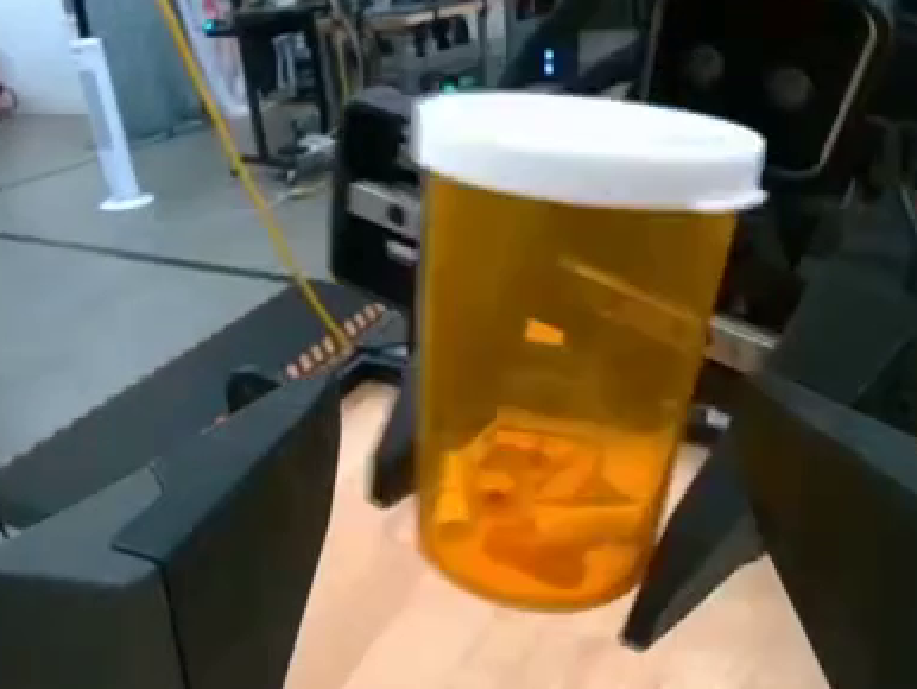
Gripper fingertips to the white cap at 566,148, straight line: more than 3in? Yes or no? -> no
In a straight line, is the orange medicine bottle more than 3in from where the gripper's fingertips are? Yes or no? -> no
